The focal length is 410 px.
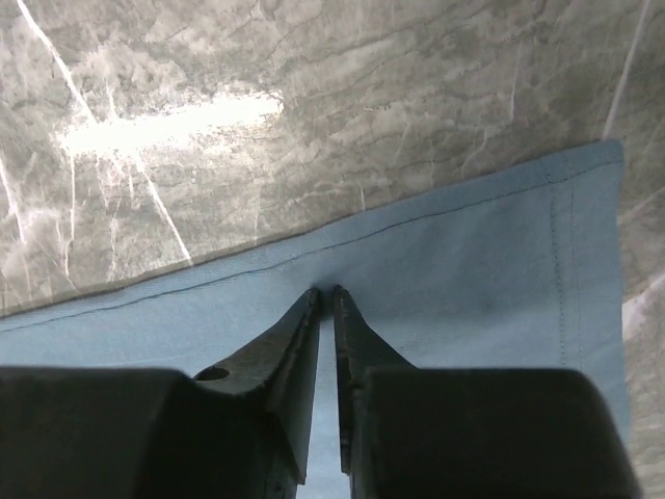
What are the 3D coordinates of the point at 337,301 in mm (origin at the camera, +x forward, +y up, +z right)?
(140, -19, -1)

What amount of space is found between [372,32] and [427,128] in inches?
1.28

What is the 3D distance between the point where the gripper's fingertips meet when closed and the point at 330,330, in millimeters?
15

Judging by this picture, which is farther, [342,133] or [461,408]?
[342,133]

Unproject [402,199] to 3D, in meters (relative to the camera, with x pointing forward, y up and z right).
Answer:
(0.138, 0.016, 0.021)

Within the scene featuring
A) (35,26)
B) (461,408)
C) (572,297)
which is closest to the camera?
(461,408)

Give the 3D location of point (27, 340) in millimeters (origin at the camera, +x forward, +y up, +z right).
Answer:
(161, -37, -125)

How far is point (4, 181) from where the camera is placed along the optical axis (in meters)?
0.14

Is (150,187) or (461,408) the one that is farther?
(150,187)

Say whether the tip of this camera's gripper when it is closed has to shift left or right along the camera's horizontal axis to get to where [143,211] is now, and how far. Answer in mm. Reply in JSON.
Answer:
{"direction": "left", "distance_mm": 63}

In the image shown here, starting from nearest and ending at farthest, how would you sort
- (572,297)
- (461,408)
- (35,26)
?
(461,408)
(35,26)
(572,297)

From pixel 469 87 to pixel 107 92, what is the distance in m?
0.11

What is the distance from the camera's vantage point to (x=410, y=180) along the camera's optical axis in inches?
5.32

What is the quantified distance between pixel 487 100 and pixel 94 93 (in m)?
0.12

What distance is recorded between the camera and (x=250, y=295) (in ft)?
0.50

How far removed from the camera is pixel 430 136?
0.13 metres

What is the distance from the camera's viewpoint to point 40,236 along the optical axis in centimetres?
14.5

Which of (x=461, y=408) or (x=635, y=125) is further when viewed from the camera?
(x=635, y=125)

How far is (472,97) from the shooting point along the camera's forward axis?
12.5cm

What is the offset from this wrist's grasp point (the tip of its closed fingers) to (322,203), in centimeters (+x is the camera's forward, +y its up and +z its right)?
(-1.1, 3.3, -0.1)

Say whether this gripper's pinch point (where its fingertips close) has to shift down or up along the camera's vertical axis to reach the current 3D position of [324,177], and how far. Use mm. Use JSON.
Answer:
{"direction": "up", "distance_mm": 42}

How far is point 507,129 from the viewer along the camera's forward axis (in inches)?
5.06

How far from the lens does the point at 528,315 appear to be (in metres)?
0.15

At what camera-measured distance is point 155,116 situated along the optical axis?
0.423 ft

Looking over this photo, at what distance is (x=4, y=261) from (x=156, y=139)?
0.08 metres

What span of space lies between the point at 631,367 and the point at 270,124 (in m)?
0.17
